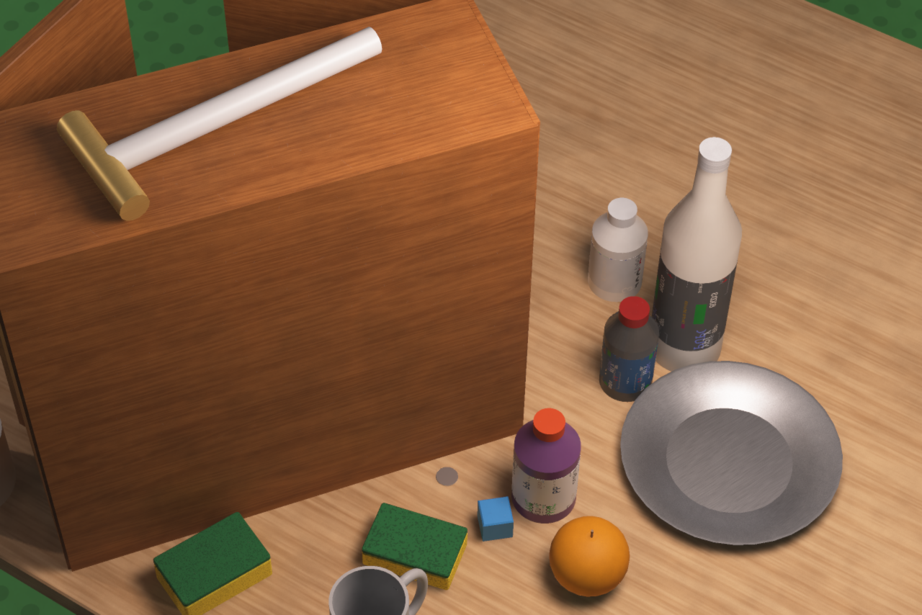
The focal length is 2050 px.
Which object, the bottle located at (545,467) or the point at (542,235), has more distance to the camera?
The point at (542,235)
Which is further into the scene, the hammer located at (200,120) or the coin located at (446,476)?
The coin
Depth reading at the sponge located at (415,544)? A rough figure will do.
1.9 metres
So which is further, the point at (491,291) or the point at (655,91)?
The point at (655,91)
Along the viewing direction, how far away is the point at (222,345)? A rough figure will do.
1.8 metres
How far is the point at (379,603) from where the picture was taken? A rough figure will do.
1.9 metres
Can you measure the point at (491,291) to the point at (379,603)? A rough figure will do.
0.3 metres
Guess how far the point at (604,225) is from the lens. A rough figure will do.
2.1 metres
